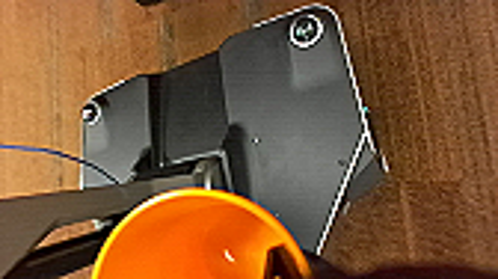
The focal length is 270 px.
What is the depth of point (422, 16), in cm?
63.0
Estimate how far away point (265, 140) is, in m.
0.456
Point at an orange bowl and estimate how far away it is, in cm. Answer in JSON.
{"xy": [194, 241], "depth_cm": 16.5}
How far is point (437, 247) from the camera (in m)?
0.607
